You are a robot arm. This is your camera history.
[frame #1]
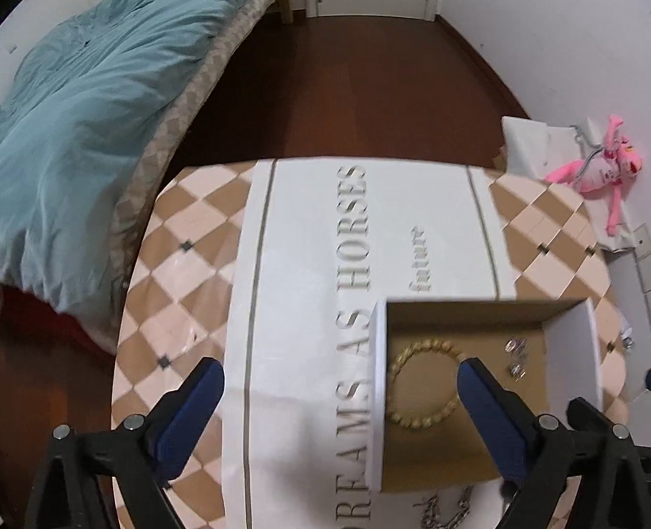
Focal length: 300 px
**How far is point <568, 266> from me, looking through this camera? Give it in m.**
About 0.249 meters.

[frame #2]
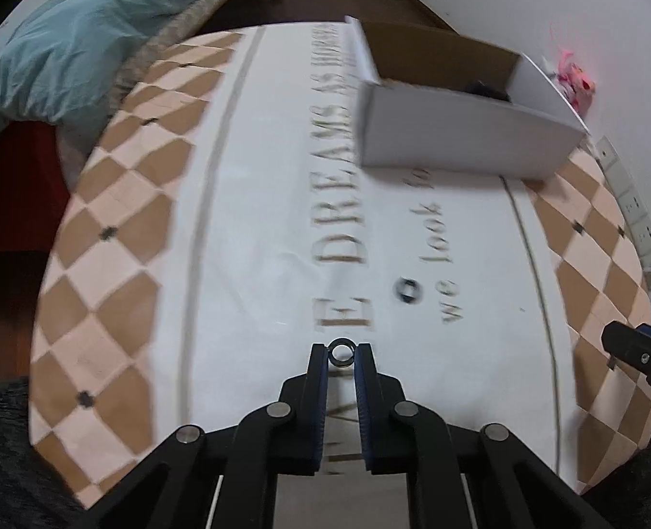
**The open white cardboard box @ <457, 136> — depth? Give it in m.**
About 0.168 meters.

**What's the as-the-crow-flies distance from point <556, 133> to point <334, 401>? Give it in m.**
About 0.230 meters.

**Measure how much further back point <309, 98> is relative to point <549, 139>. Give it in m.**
About 0.076 meters.

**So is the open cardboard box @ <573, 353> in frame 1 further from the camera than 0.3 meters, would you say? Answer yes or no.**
No.

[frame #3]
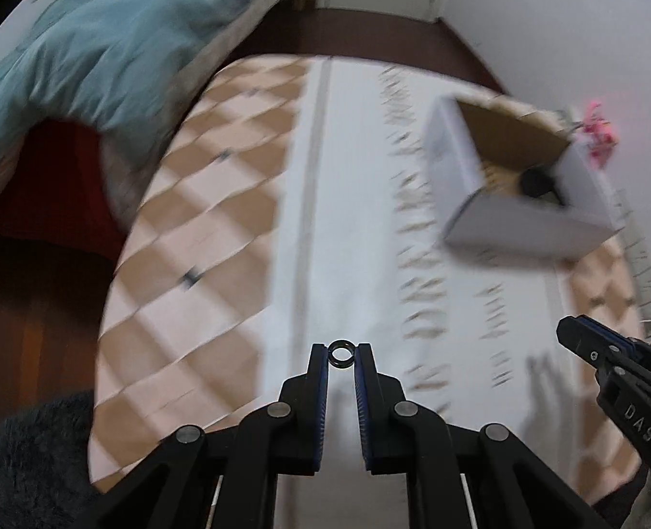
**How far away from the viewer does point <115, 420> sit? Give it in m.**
About 0.148 meters.

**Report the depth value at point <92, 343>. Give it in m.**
About 0.570 meters.

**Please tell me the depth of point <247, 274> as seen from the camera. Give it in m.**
About 0.203 meters.

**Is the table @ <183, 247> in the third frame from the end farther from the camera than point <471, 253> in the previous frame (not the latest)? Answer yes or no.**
Yes.

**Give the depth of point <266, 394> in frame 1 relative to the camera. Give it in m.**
About 0.220 meters.

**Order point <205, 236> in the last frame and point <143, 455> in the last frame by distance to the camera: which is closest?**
Point <143, 455> in the last frame.

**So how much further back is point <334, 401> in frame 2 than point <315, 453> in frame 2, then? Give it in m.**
About 0.077 meters.

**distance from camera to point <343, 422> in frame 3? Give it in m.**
About 0.163 meters.

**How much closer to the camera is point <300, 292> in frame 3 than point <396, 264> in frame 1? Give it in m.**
0.063 meters.

